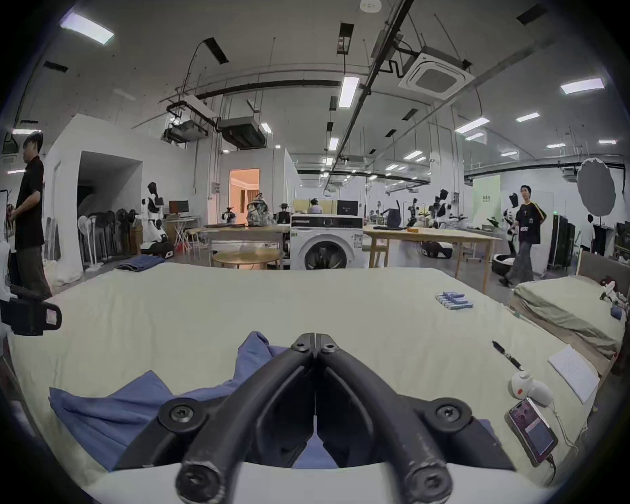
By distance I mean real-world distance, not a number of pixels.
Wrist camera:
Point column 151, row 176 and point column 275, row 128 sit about 613 centimeters from each other.
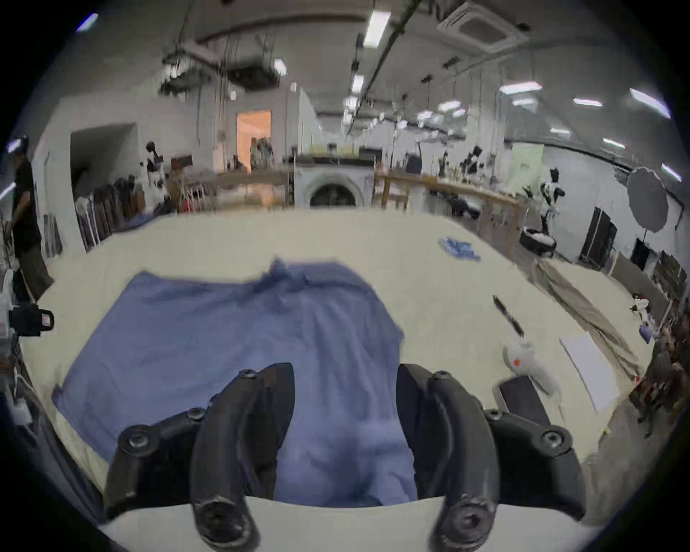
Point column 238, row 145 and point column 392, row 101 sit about 583 centimeters from each other.
